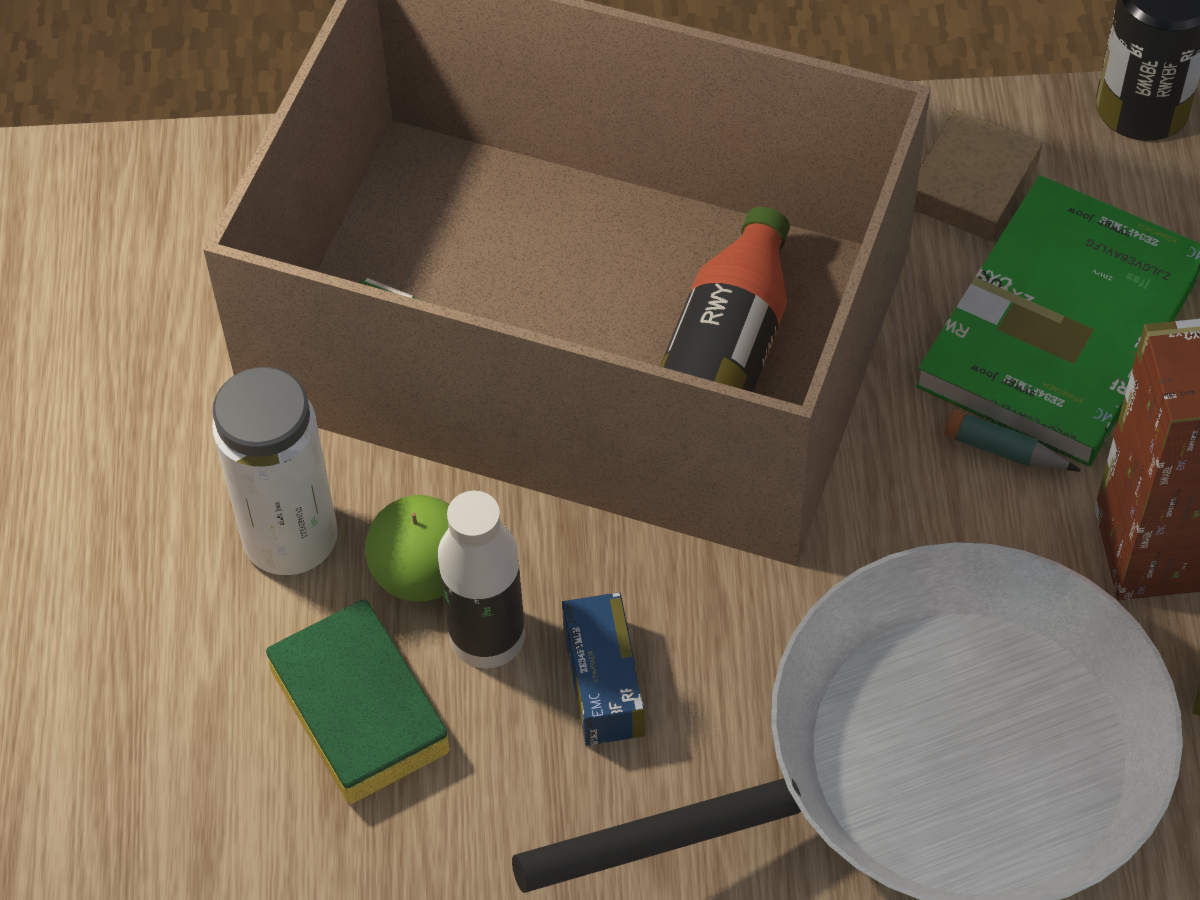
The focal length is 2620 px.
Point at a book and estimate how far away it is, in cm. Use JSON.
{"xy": [1060, 318], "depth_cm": 171.7}
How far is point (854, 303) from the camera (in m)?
1.557
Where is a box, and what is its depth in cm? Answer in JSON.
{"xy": [603, 669], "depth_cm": 156.8}
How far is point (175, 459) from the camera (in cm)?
169.7
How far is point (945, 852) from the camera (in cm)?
153.6
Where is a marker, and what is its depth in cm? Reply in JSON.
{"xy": [1003, 442], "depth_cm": 167.2}
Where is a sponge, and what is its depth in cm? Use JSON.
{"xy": [358, 701], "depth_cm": 156.9}
